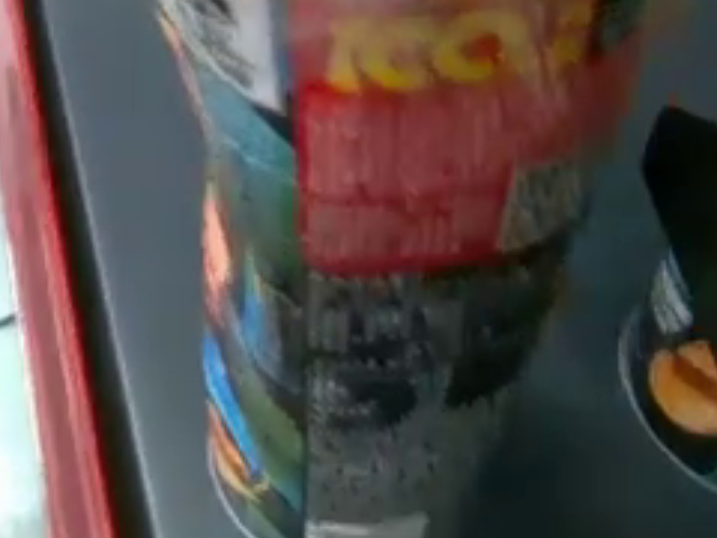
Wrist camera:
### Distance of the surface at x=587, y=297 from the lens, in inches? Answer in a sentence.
Relative to the camera, the surface at x=587, y=297 sits at a depth of 10.9 inches.

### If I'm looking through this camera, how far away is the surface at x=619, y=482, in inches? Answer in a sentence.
From the viewpoint of this photo, the surface at x=619, y=482 is 9.9 inches away.

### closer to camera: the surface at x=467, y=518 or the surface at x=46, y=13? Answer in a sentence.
In the depth comparison of the surface at x=467, y=518 and the surface at x=46, y=13, the closer one is the surface at x=467, y=518.

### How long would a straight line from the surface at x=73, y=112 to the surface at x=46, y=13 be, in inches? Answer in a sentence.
The direct distance between the surface at x=73, y=112 and the surface at x=46, y=13 works out to 1.8 inches.

